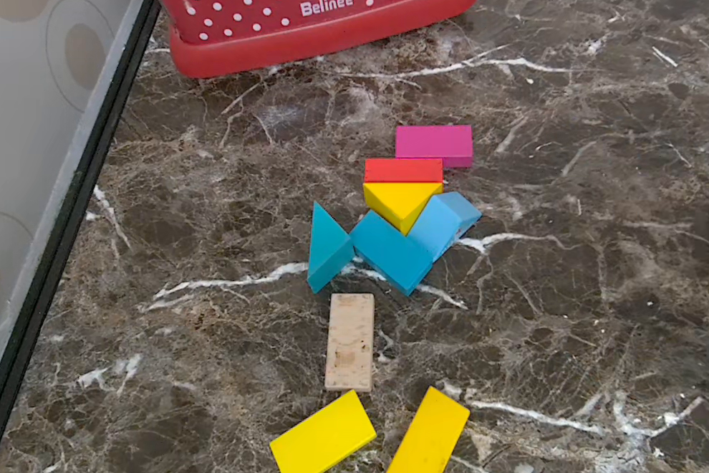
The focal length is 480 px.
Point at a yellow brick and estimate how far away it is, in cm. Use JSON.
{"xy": [323, 439], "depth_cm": 29.5}
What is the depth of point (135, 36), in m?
0.541
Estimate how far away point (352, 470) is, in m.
0.301
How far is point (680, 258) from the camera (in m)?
0.341
